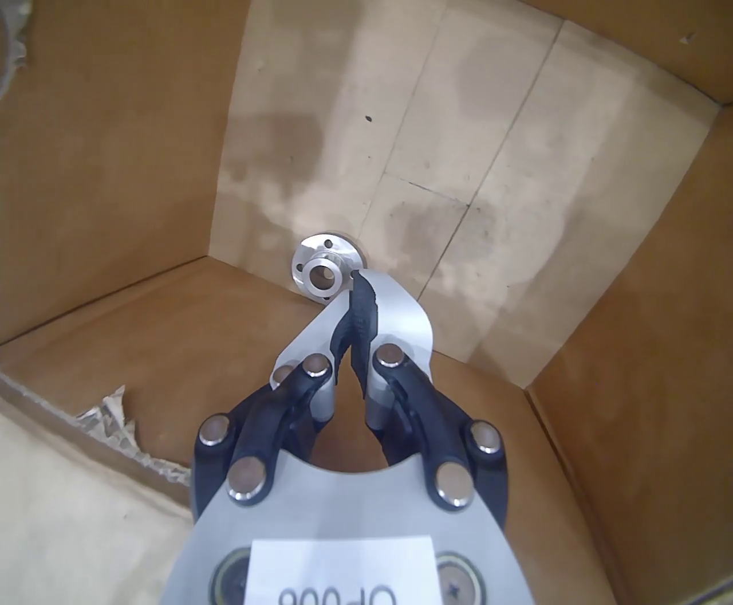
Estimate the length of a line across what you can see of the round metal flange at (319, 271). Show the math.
Physical size ≈ 5.5 cm
Edge pixels: (303, 294), (345, 238)
Size in pixels = √((345 − 303)² + (294 − 238)²) = 70 px
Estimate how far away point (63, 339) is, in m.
0.119
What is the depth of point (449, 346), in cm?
22.1
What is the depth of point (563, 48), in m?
0.141
